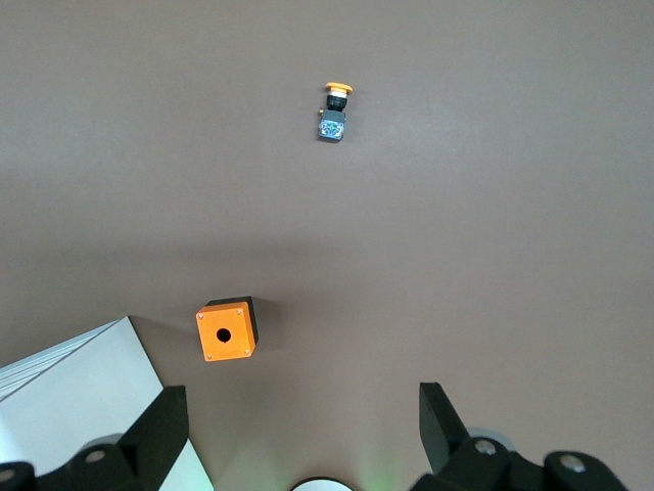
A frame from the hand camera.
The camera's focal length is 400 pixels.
- how much do we shift the wrist sideways to center the fingers on the orange box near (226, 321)
Tell me briefly.
- Should be 13.6 cm to the left.
- How much more must the gripper move forward for its fingers to be level with the orange box? Tell me briefly.
- Approximately 40.9 cm.
